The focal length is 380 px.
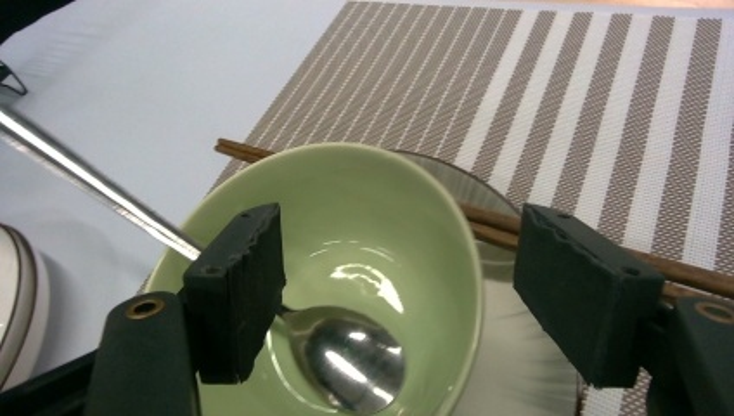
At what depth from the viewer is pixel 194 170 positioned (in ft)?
0.91

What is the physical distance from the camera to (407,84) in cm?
26.3

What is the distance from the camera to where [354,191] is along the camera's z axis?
0.16 metres

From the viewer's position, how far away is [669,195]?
7.12 inches

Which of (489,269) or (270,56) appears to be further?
(270,56)

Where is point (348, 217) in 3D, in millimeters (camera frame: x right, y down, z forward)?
(-8, 4, 176)

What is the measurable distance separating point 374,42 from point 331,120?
81mm

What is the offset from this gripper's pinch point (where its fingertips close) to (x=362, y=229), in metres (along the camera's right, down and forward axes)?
(-0.010, 0.002, 0.066)

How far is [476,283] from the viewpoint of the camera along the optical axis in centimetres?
11.0

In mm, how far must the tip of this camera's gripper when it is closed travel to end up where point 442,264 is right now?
40

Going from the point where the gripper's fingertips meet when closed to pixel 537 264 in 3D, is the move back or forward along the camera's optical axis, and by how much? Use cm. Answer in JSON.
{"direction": "back", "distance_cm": 2.4}

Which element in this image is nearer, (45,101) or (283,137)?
(283,137)

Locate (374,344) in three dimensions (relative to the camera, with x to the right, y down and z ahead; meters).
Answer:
(0.004, 0.053, 0.147)

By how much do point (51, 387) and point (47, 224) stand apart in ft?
1.00

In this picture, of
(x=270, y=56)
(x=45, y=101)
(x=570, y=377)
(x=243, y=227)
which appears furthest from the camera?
(x=45, y=101)

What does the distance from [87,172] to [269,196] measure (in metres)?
0.07

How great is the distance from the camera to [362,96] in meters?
0.27

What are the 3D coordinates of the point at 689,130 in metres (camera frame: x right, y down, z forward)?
(0.169, -0.040, 0.194)

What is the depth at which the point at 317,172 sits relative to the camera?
160mm

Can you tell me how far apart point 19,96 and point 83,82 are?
86mm

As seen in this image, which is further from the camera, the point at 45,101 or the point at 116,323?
the point at 45,101

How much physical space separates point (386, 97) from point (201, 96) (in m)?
0.17

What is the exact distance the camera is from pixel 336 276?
0.18 meters

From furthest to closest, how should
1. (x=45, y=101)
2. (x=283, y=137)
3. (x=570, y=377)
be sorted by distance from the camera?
1. (x=45, y=101)
2. (x=283, y=137)
3. (x=570, y=377)

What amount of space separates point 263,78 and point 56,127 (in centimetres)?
22.0

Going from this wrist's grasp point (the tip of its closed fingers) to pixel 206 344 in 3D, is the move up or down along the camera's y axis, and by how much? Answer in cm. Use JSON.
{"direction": "down", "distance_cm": 1.8}

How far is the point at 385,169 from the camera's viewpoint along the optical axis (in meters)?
0.15
